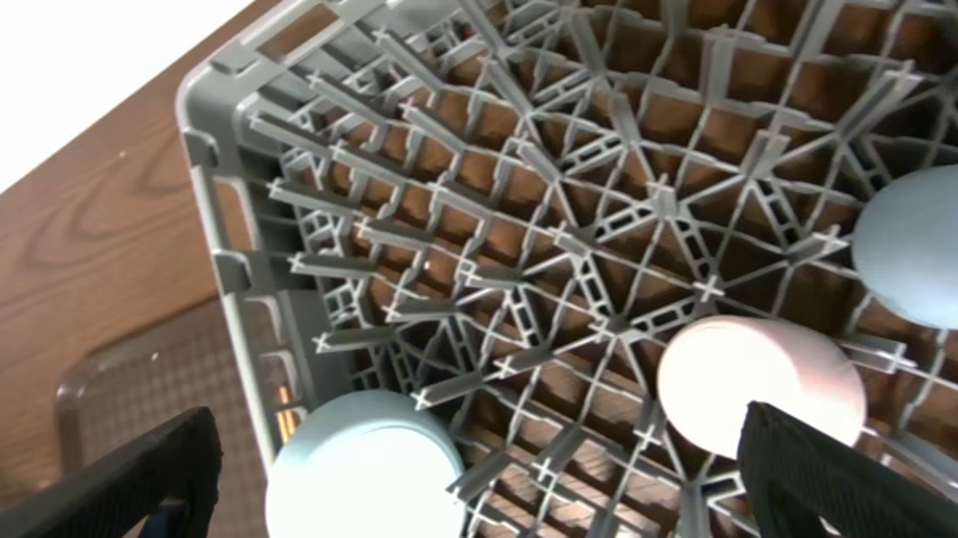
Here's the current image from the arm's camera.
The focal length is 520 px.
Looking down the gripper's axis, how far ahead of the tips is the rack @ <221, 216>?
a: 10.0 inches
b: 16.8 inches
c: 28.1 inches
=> a
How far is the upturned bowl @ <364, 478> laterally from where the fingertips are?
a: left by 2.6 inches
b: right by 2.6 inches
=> a
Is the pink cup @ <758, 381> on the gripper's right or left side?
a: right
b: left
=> a
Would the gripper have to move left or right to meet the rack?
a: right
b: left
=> b
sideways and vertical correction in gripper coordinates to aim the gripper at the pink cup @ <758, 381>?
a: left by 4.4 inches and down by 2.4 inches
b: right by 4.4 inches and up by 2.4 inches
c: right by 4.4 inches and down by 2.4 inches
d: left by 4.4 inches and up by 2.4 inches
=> c
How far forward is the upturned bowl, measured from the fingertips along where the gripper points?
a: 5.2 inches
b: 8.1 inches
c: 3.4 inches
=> a
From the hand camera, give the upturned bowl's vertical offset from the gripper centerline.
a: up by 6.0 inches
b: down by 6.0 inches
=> b
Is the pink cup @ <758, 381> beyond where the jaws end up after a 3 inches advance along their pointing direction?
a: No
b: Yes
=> b
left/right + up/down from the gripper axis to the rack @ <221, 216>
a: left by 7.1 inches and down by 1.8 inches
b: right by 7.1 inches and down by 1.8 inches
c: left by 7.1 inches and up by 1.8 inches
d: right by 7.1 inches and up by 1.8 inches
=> a
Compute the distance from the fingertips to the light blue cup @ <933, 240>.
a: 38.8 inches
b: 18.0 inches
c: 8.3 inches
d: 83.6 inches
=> c
